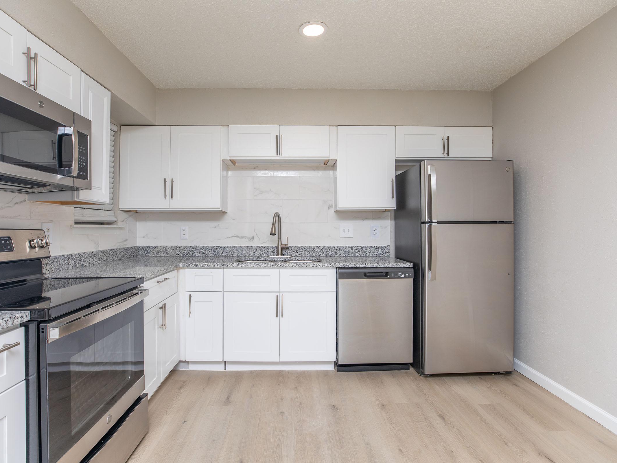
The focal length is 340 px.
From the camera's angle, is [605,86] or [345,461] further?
[605,86]

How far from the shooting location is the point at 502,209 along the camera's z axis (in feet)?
8.38

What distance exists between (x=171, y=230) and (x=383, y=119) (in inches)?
84.5

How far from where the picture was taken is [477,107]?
119 inches

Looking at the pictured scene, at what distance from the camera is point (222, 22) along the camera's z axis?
2007mm

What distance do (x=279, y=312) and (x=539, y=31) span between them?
8.28 feet

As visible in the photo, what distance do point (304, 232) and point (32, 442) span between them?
2.40 meters

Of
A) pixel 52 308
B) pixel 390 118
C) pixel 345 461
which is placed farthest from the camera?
pixel 390 118

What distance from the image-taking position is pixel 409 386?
2.46 meters

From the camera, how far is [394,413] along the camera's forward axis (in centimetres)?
209

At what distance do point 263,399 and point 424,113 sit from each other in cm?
259

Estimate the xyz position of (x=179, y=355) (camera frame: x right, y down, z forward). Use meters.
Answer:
(-1.00, 0.95, 2.63)

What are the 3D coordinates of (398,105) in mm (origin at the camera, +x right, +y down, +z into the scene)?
(770, -1086, 2982)

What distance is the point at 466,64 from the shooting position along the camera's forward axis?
255cm

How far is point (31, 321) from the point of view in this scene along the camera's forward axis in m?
1.10

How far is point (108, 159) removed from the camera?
209cm

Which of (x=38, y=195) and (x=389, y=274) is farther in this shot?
(x=389, y=274)

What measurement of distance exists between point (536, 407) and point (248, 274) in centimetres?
210

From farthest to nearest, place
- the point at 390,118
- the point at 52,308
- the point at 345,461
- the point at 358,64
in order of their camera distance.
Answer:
the point at 390,118
the point at 358,64
the point at 345,461
the point at 52,308

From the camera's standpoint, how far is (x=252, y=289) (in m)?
2.66

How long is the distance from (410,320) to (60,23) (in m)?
2.82

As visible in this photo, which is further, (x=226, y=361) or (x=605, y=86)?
(x=226, y=361)

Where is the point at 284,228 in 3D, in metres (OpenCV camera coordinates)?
(-0.22, -0.03, 3.21)
